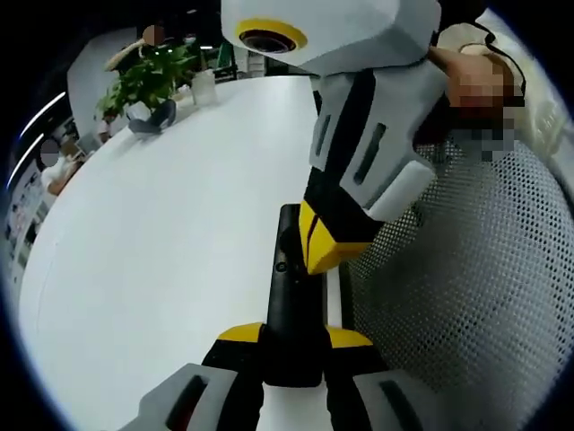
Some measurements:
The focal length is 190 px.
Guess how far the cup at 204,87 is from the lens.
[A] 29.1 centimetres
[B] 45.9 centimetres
[B] 45.9 centimetres
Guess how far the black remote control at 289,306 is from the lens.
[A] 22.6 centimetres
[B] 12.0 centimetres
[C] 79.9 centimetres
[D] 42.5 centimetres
[B] 12.0 centimetres
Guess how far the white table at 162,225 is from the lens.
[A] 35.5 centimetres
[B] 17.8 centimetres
[B] 17.8 centimetres
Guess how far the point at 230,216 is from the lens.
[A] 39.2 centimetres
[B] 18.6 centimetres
[B] 18.6 centimetres
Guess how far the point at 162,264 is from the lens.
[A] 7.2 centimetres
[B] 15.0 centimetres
[B] 15.0 centimetres
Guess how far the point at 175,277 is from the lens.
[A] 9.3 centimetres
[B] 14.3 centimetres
[B] 14.3 centimetres
